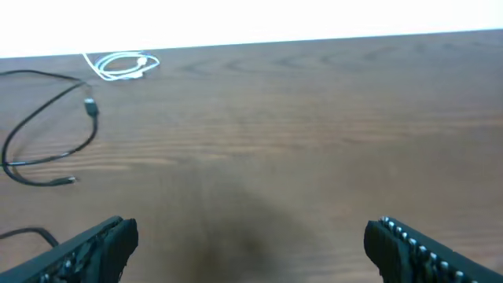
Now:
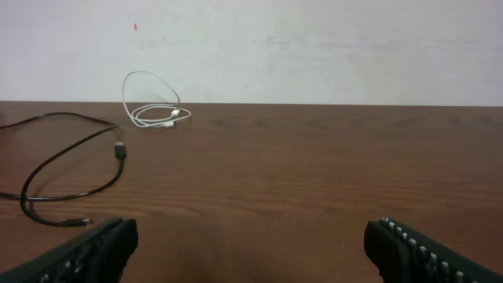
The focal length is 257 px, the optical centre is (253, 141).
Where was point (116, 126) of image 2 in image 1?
[83, 82]
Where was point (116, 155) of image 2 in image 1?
[88, 112]
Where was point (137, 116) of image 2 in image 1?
[103, 69]
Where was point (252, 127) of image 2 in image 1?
[223, 71]
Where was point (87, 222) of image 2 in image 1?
[74, 180]
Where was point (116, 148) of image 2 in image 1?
[87, 105]
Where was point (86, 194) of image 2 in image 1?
[66, 154]
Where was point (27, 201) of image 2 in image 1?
[9, 166]
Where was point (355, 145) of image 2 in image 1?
[323, 82]
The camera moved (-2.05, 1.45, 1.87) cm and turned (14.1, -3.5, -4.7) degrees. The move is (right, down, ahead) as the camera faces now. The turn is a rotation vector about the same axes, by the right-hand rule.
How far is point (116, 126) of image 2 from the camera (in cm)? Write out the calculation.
Same point in image 1: (83, 82)
Lens distortion: small
With the camera's turn undone = (83, 82) rotated by (-14.1, 3.5, 4.7) degrees = (112, 135)
Disparity in y = 135 - 126 = 9 px, too small to triangulate
Estimated depth ~ 50.0 cm
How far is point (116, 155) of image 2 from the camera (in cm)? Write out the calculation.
Same point in image 1: (88, 112)
Lens distortion: small
With the camera's turn undone = (88, 112) rotated by (-14.1, 3.5, 4.7) degrees = (110, 163)
Disparity in y = 163 - 155 = 8 px, too small to triangulate
Estimated depth ~ 41.3 cm
